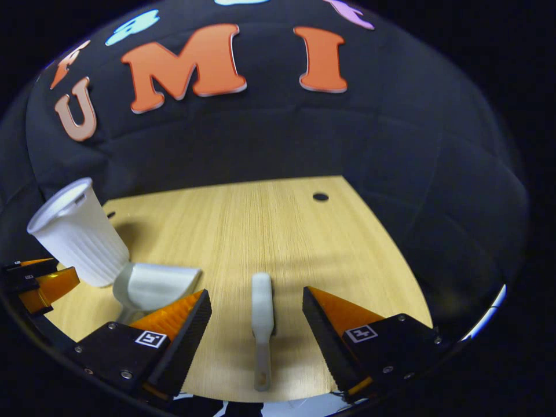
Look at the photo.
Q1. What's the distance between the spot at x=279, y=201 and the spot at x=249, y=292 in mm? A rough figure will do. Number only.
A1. 370

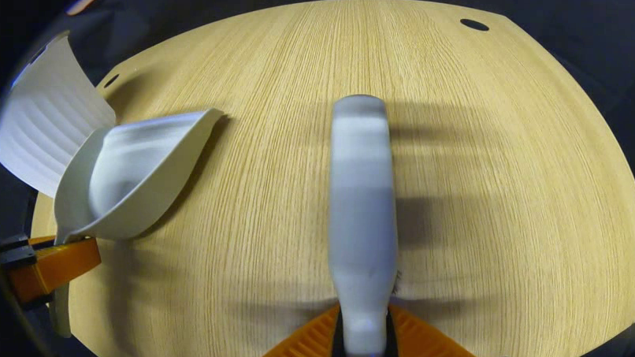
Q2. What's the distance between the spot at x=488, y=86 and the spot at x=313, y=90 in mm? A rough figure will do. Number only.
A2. 202

